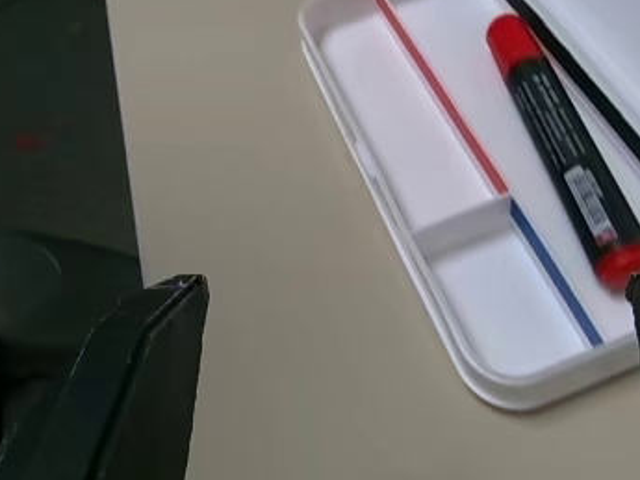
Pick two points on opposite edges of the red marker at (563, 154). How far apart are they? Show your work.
Actual size ≈ 1.6 cm
Opposite edges: (546, 164), (590, 140)
Apparent size = sqrt((590 - 546)^2 + (164 - 140)^2) = 50 px
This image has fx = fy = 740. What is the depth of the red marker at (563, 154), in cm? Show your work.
Depth = focal length * actual size / apparent size = 740 * 1.6 / 50 = 23.7 cm
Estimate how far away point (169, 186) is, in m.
0.28
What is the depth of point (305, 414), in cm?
22.0
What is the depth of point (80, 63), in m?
1.61
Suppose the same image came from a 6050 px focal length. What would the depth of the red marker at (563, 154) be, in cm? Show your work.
Depth = focal length * actual size / apparent size = 6050 * 1.6 / 50 = 193.6 cm
